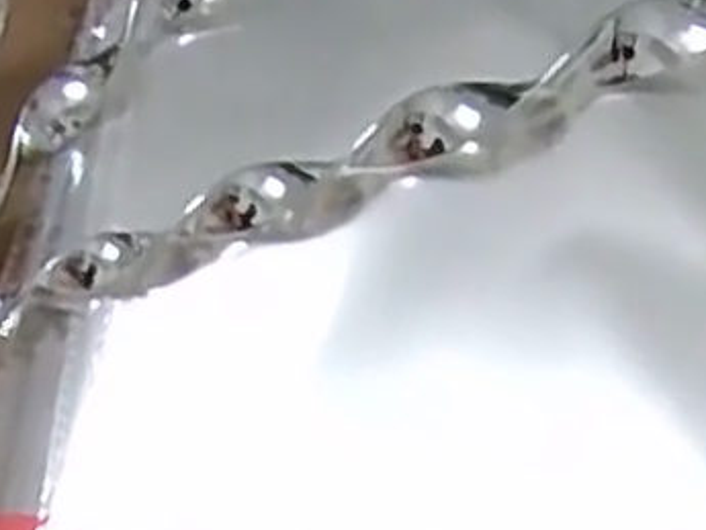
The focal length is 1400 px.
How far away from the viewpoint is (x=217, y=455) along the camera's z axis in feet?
1.132

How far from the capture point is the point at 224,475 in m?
0.342

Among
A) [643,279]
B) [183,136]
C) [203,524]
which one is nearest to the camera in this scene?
[203,524]

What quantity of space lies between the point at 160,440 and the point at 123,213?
70 millimetres

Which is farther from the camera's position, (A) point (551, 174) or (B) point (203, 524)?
(A) point (551, 174)

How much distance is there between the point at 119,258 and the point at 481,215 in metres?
0.099

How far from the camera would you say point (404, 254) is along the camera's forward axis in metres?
0.377

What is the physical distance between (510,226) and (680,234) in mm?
47

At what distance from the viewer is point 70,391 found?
0.355 metres

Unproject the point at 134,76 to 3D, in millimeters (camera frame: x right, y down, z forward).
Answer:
(-66, -57, 428)

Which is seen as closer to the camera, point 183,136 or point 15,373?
point 15,373

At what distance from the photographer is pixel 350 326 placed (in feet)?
1.191

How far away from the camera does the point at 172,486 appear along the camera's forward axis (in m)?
0.340

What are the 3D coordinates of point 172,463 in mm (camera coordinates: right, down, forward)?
(-43, 48, 343)

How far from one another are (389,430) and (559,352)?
50mm

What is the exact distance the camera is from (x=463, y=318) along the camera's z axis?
0.367 meters

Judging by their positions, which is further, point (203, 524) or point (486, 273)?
point (486, 273)

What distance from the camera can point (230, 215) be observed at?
36.7cm

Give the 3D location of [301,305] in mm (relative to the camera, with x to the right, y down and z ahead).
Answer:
(-13, 11, 370)

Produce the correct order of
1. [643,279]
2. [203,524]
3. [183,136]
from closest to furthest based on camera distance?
[203,524] → [643,279] → [183,136]

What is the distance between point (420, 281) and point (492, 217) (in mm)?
31

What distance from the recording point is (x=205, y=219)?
1.205ft

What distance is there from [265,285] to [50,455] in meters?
0.072
